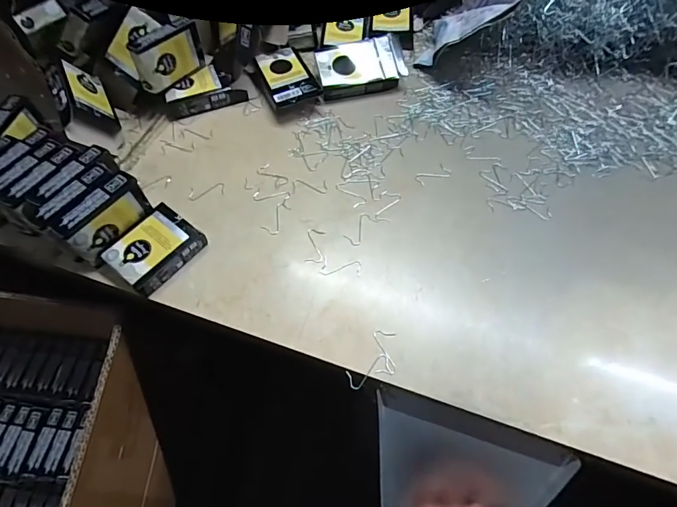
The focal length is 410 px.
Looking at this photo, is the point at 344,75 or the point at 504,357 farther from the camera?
the point at 344,75

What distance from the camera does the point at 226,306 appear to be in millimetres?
351

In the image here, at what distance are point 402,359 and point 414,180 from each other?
0.181m

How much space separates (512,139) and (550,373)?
0.246 m

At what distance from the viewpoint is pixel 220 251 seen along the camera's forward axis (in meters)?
0.378

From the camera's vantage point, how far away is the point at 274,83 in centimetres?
46.3

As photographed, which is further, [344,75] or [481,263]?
[344,75]

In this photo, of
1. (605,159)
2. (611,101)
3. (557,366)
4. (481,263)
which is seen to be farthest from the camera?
(611,101)

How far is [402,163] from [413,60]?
162mm

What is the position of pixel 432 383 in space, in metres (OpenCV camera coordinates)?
(0.071, 0.098, 0.312)

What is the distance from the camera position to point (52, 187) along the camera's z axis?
34.7cm

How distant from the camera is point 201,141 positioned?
1.466 feet

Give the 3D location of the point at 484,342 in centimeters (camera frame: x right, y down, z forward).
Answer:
(11.5, 7.0, 32.8)

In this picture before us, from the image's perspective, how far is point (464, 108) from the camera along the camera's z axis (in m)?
0.462

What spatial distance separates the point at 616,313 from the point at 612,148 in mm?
186

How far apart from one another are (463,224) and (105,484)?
39.7 centimetres

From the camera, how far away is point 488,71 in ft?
1.614

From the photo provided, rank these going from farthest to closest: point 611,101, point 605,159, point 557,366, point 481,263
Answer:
point 611,101 > point 605,159 > point 481,263 > point 557,366

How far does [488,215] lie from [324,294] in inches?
6.79

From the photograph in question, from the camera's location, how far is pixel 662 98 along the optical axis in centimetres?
45.7

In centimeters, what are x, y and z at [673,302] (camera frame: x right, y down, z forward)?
(27.6, 4.0, 34.2)

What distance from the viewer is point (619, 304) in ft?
1.128

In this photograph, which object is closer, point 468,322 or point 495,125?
point 468,322
